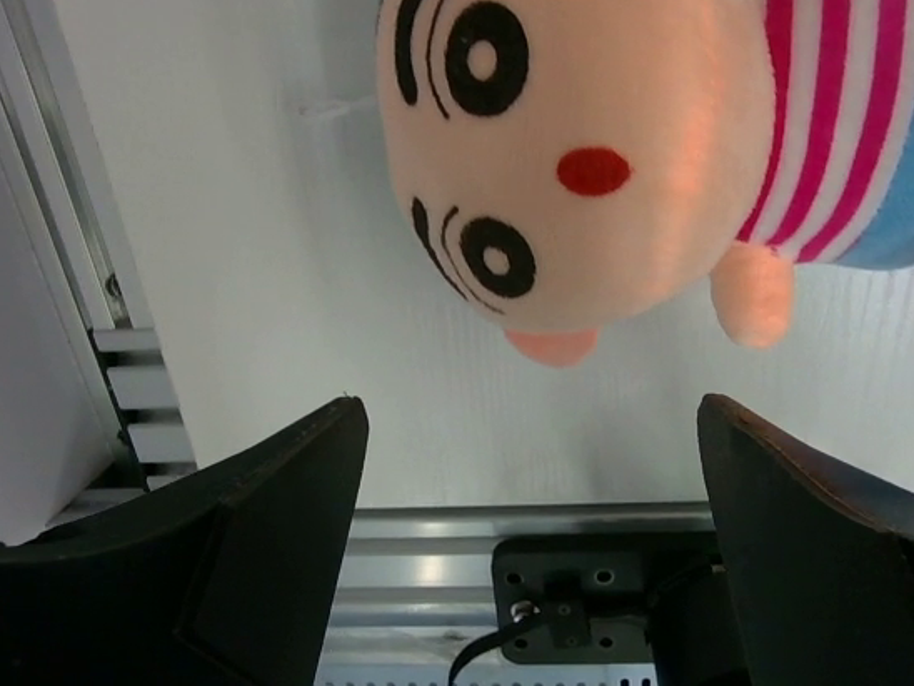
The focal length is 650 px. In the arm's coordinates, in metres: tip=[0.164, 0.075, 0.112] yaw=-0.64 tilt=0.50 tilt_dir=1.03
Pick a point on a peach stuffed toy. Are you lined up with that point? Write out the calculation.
Peach stuffed toy: at (629, 112)
Where the gripper would land: (539, 343)
Gap right in the picture ≈ 0.020 m
Gap up in the picture ≈ 0.065 m
Picture right, in the arm's axes = (cos(yaw), sin(yaw)) = (cos(-0.64), sin(-0.64)) = (0.802, -0.597)
Picture up, in the arm's axes = (-sin(yaw), cos(yaw)) = (0.597, 0.802)
Move = gap right · picture right + gap up · picture up = 0.020 · (0.802, -0.597) + 0.065 · (0.597, 0.802) = (0.055, 0.040) m
New position = tip + move = (0.164, 0.075) + (0.055, 0.040) = (0.219, 0.115) m
Distance to move = √(0.055² + 0.040²) = 0.068 m
Lined up (within 0.02 m)? 0.068 ≥ 0.02, so no
